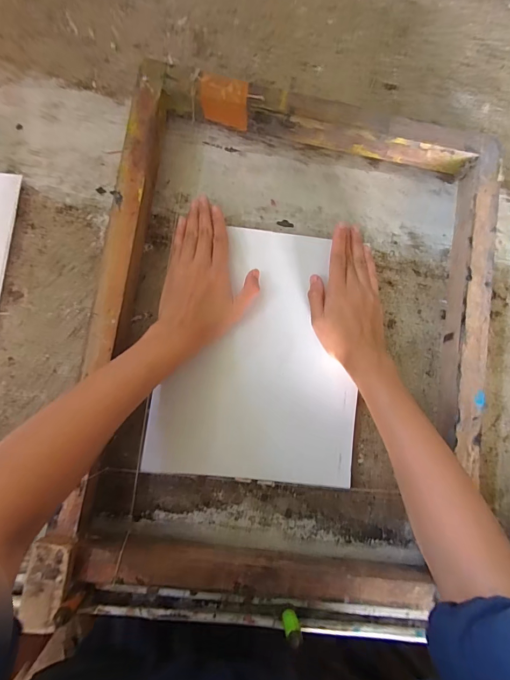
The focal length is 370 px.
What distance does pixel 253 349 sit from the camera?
1.314ft

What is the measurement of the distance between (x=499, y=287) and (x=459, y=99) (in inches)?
9.80

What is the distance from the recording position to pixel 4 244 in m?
0.405

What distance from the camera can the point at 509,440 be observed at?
1.357 ft

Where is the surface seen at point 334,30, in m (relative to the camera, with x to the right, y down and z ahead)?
(0.101, -0.382, 0.470)

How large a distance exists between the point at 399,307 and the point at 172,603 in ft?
1.287

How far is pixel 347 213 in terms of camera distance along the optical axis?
0.443 metres

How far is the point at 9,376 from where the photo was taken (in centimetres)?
39.9

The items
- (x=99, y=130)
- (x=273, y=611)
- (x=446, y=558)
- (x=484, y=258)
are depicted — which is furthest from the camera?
(x=99, y=130)

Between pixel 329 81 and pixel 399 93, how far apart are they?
3.63 inches

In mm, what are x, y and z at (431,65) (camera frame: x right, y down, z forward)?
(227, -350, 478)

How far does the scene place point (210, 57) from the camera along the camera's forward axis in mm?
459

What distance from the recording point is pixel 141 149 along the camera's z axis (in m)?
0.391

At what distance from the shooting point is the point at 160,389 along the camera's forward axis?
0.393 metres

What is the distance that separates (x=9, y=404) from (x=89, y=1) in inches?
18.51

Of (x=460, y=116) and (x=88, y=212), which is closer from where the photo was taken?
(x=88, y=212)

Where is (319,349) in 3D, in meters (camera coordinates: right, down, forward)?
(0.073, 0.011, 0.409)

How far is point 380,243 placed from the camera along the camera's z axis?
1.448 ft

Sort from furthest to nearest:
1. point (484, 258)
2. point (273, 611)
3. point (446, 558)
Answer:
1. point (484, 258)
2. point (273, 611)
3. point (446, 558)

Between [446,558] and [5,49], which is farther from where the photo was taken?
[5,49]

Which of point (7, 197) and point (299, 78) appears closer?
point (7, 197)

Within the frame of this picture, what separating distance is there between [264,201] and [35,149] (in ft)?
0.853

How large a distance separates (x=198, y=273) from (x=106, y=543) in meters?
0.270
